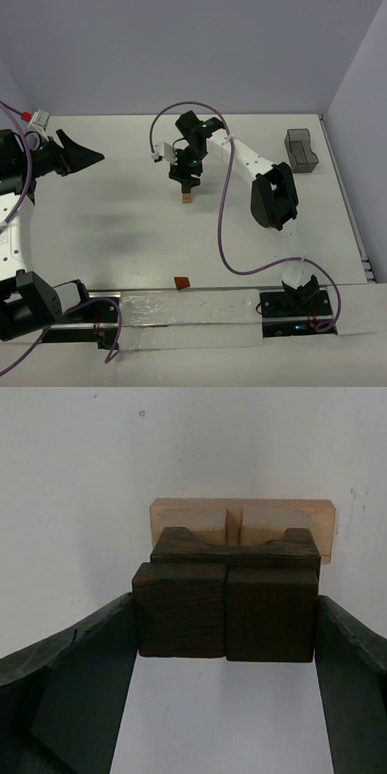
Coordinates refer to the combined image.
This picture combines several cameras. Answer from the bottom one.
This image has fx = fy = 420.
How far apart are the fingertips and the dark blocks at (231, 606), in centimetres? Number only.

1.1

